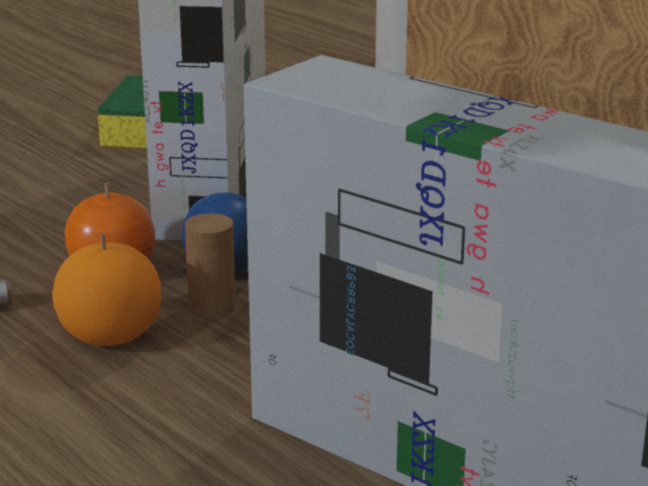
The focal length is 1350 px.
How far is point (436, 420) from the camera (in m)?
0.665
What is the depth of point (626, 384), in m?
0.587
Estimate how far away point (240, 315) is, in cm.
86.4
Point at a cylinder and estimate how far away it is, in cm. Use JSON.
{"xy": [210, 266], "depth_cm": 84.4}
